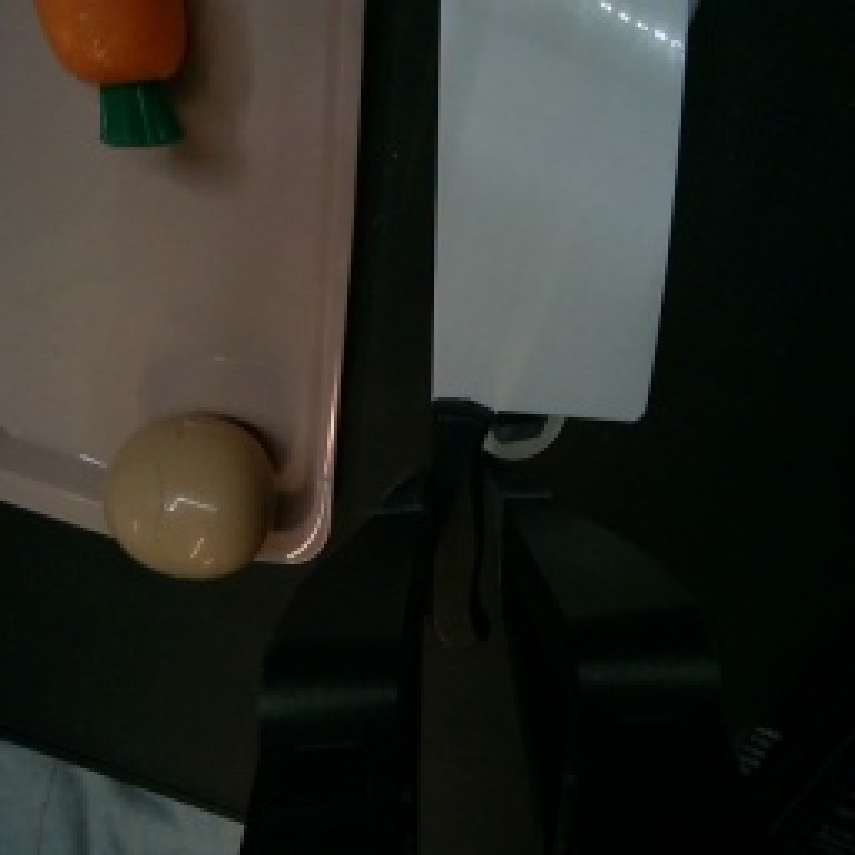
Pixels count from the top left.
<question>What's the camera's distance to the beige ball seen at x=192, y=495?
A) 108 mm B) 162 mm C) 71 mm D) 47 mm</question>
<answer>B)</answer>
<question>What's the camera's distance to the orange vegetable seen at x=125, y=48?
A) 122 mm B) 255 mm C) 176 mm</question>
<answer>A)</answer>
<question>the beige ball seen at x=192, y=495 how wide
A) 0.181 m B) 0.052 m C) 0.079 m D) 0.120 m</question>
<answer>B)</answer>
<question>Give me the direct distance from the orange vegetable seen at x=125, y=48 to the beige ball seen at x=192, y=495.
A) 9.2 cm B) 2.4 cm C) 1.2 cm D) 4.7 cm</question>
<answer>A)</answer>
